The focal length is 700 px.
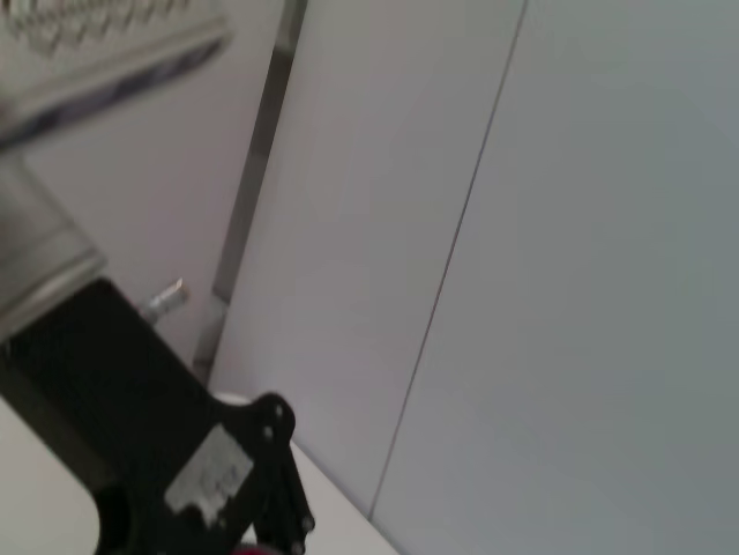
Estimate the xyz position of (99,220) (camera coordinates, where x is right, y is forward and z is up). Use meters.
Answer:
(-0.254, 0.645, 0.054)

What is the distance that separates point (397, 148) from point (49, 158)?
293 mm

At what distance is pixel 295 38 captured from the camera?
72.3 centimetres

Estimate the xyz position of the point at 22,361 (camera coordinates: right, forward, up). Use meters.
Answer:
(-0.093, 0.185, -0.022)

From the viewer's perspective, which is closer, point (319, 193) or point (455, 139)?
point (455, 139)

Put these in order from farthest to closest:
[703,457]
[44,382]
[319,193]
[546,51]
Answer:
1. [319,193]
2. [546,51]
3. [703,457]
4. [44,382]

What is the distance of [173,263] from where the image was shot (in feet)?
2.349

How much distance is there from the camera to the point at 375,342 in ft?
1.894

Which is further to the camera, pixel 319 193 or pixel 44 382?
pixel 319 193

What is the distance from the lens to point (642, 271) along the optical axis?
400 mm

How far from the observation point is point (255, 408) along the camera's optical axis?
231mm

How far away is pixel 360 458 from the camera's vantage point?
1.900 ft

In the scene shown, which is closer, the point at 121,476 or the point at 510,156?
the point at 121,476

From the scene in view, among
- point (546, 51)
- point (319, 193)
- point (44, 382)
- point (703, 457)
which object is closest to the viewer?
point (44, 382)

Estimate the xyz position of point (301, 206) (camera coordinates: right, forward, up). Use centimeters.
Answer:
(-7.3, 68.0, 7.1)

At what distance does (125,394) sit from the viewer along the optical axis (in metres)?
0.201

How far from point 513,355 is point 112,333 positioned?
0.312 meters

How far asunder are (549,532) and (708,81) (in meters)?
0.275

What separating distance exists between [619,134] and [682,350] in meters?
0.133

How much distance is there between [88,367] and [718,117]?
1.098 ft

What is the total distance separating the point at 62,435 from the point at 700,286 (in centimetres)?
31.6

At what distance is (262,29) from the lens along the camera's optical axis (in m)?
0.678

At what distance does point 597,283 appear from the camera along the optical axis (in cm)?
42.2
